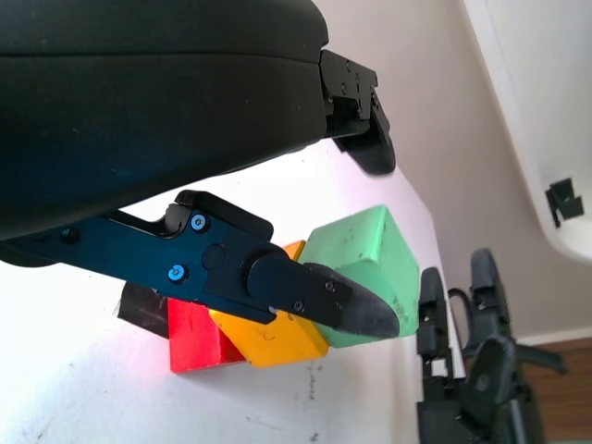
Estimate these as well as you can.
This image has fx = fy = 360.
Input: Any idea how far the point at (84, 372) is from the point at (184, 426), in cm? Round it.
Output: About 7 centimetres apart.
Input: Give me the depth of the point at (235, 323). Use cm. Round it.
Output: Somewhere near 18 centimetres.
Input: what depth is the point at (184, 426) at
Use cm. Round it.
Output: About 21 centimetres from the camera.
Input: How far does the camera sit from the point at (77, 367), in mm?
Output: Looks like 171 millimetres.
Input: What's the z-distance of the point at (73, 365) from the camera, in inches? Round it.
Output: Roughly 7 inches from the viewpoint.
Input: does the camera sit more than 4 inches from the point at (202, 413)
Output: yes
